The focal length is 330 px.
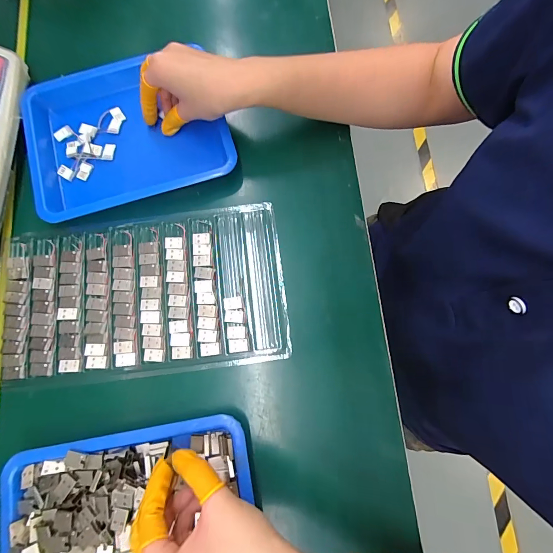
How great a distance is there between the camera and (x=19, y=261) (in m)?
0.349

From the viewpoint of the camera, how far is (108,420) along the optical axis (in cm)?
32.0

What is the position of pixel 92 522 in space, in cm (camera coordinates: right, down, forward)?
(-15.1, 20.2, 27.2)

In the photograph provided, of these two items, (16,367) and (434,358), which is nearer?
(434,358)

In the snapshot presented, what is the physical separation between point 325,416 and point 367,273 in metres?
0.148

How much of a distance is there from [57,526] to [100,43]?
2.128 feet

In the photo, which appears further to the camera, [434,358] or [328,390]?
[328,390]

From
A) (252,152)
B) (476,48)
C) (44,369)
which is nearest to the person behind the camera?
(476,48)

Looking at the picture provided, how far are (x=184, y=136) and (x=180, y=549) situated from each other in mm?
375

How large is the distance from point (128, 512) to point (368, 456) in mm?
215

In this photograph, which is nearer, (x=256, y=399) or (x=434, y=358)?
(x=434, y=358)

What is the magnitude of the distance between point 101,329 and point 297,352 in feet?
0.650

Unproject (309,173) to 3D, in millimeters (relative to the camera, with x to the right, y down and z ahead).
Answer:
(37, -117, 373)

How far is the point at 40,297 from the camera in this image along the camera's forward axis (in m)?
0.341

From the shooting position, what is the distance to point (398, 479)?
0.995ft

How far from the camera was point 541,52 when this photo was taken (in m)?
0.208

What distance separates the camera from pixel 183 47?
1.008ft

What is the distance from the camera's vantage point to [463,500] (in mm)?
579

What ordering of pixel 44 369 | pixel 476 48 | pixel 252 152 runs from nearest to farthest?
1. pixel 476 48
2. pixel 44 369
3. pixel 252 152

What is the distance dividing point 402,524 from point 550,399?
0.186 metres

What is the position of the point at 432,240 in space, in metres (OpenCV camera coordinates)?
(0.130, -0.030, 0.277)

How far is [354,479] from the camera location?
30.8 centimetres

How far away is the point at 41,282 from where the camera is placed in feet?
1.131
